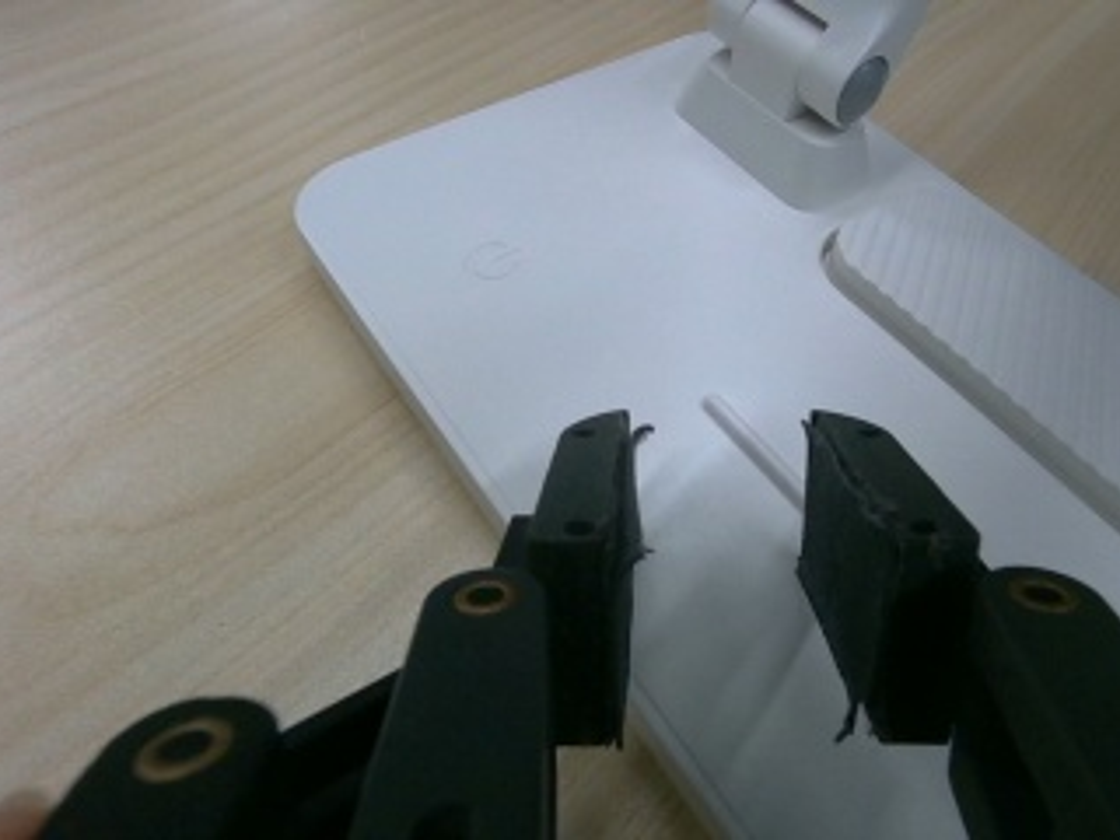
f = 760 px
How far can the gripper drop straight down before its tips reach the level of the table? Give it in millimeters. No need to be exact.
20 millimetres.
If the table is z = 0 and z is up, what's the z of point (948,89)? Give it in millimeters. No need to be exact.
0 millimetres.
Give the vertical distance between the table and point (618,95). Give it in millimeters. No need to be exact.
16 millimetres.
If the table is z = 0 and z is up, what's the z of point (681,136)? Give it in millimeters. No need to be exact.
16 millimetres.
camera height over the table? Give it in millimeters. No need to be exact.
115 millimetres.
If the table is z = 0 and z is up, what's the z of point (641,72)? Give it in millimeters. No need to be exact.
17 millimetres.
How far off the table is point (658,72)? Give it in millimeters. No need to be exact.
17 millimetres.
